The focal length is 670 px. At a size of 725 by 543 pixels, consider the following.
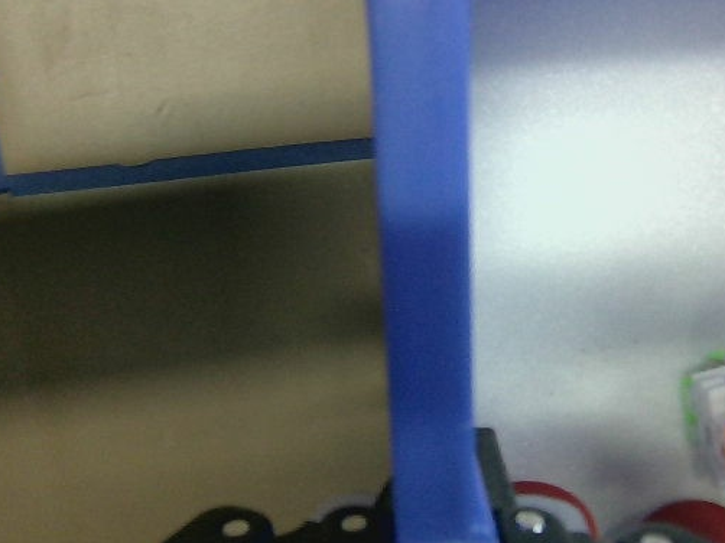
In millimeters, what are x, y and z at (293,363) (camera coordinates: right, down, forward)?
(-33, 45, 329)

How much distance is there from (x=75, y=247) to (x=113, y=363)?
0.189 feet

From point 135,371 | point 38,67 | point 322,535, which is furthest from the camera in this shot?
point 135,371

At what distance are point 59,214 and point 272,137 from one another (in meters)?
0.102

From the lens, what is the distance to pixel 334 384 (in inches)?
13.09

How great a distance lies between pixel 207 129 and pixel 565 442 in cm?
20.2

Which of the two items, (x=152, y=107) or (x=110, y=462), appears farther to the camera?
(x=110, y=462)

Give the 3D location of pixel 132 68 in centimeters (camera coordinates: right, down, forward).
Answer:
(-10.1, -8.9, 29.5)

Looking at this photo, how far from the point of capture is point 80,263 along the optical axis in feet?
1.022

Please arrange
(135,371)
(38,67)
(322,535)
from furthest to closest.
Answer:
1. (135,371)
2. (38,67)
3. (322,535)

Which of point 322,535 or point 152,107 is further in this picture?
point 152,107

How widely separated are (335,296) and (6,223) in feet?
0.500

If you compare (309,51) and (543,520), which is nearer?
(543,520)

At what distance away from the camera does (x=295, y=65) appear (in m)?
0.299

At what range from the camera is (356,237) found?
1.041 ft

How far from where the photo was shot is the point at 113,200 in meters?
0.306

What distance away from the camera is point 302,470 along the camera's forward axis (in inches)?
13.43

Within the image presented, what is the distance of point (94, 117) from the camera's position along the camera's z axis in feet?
0.979

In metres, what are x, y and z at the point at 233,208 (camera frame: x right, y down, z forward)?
(-0.060, -0.029, 0.310)

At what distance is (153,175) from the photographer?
0.305 metres

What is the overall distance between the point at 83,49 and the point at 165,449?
191 mm

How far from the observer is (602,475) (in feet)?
0.668

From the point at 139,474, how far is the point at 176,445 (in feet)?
0.078
